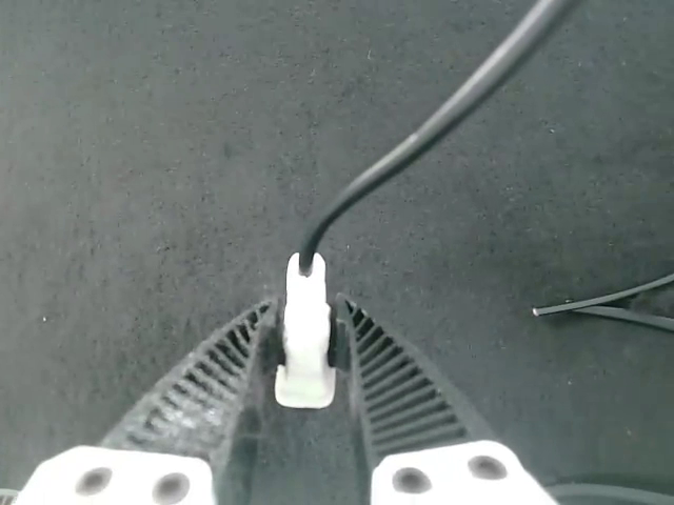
What is the distance between the camera and the slim white two-prong plug near <306, 348> in inches? Use a full sentence.
The distance between the lens and the slim white two-prong plug near <306, 348> is 4.9 inches.

Give me the depth of the spot at <335, 428>. Answer in inches. Use a full sentence.
From the lens, the spot at <335, 428> is about 8.1 inches away.

How far off is the spot at <588, 223> from the spot at <453, 406> in inches? Use a full sentence.
The spot at <453, 406> and the spot at <588, 223> are 5.9 inches apart.

Say which is more distant from the camera: the spot at <400, 20> or the spot at <502, 215>. Use a full sentence.
Of the pair the spot at <400, 20> and the spot at <502, 215>, the one farther out is the spot at <400, 20>.

What is the distance between the camera and the spot at <578, 239> in inches? Use a full sentence.
The distance between the lens and the spot at <578, 239> is 8.1 inches.

How far into the scene is the spot at <284, 159>, counting from the camera in inches? Use a full sentence.
The camera sees the spot at <284, 159> at a depth of 9.9 inches.

Find the real distance, not the image one, between the slim white two-prong plug near <306, 348> and the spot at <335, 428>. Answer in inches. Use a full sentence.
Between the slim white two-prong plug near <306, 348> and the spot at <335, 428>, the distance is 3.8 inches.

Depth of the spot at <588, 223> from the viewer in inches? Use a full sentence.
Measured from the camera, the spot at <588, 223> is 8.1 inches away.

